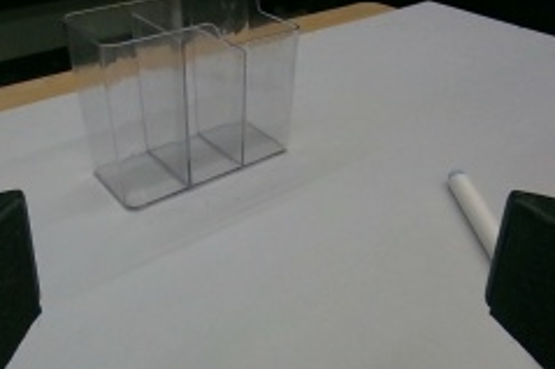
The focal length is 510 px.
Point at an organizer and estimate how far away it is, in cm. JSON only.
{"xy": [182, 54], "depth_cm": 26.8}
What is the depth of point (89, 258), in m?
0.281
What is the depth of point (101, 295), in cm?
25.9
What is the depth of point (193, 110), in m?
0.294
